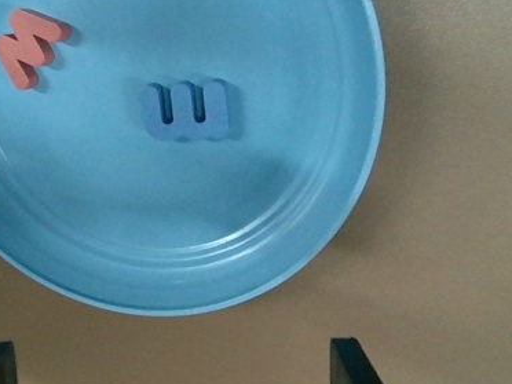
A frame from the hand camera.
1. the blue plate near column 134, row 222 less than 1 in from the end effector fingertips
No.
